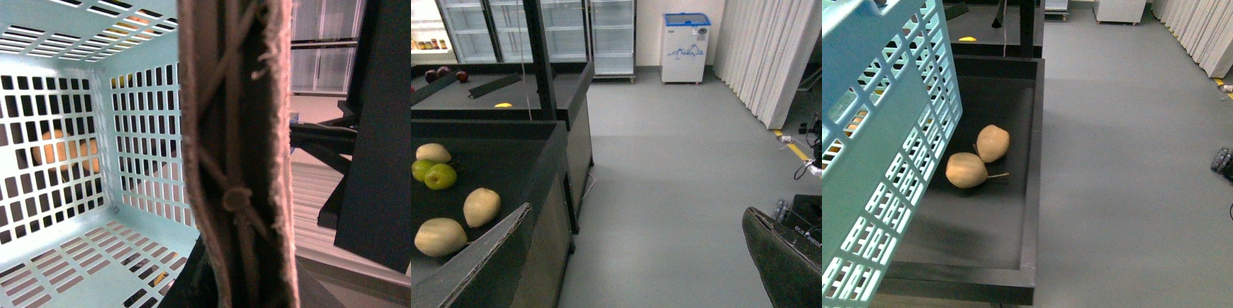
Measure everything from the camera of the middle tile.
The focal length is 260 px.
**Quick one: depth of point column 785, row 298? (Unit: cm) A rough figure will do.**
8 centimeters

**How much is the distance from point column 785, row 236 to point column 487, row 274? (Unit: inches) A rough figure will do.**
4 inches

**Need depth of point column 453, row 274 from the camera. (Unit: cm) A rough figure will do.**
6 centimeters

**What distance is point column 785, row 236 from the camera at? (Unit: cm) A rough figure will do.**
8 centimeters

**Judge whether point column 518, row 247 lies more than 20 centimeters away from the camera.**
nope

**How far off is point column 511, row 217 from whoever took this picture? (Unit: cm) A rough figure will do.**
9 centimeters

